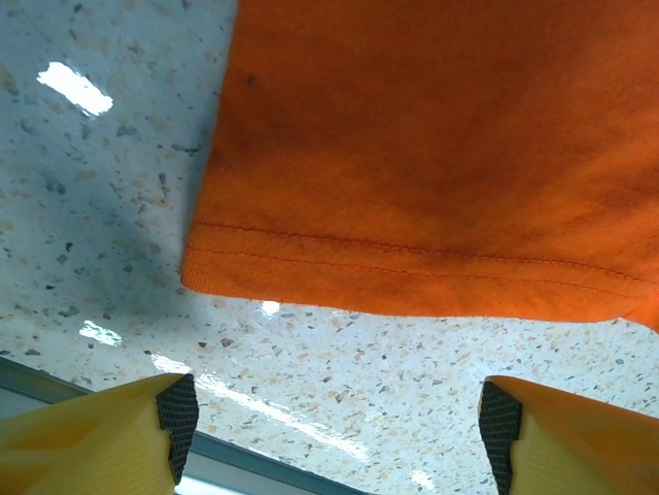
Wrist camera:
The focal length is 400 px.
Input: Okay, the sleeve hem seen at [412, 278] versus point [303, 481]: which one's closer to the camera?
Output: the sleeve hem seen at [412, 278]
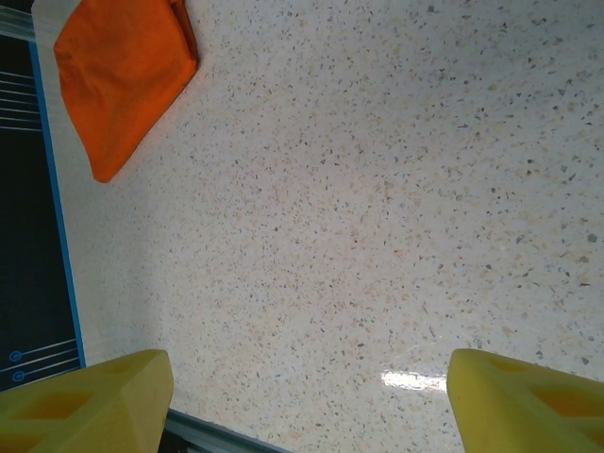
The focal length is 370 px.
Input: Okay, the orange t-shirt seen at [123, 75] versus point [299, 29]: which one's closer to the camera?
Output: point [299, 29]
